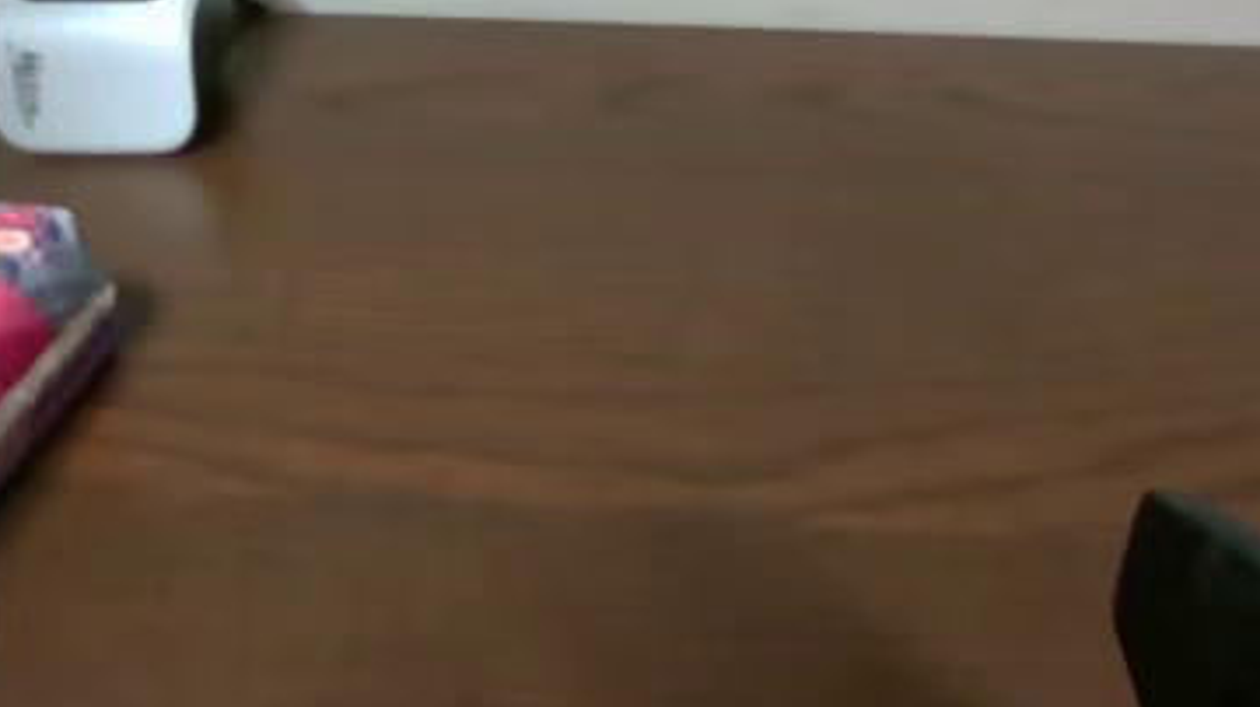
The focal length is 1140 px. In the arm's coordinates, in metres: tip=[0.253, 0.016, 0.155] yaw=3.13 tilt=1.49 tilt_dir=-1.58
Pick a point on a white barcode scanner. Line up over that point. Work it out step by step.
White barcode scanner: pixel (113, 1)
Going straight down, the gripper lands: below the image
Offset right in the image ≈ -0.170 m
Offset up in the image ≈ 0.372 m
Image right, in the arm's axes = (cos(yaw), sin(yaw)) = (cos(3.13), sin(3.13)) = (-1.000, 0.012)
Image up, in the arm's axes = (-sin(yaw), cos(yaw)) = (-0.012, -1.000)
Move = offset right · image right + offset up · image up = -0.170 · (-1.000, 0.012) + 0.372 · (-0.012, -1.000) = (0.166, -0.374) m
Goal = tip + move = (0.253, 0.016) + (0.166, -0.374) = (0.419, -0.358) m
Distance to move = √(0.166² + (-0.374)²) = 0.409 m
Lined up before the move (within 0.02 m)? 0.409 ≥ 0.02, so no
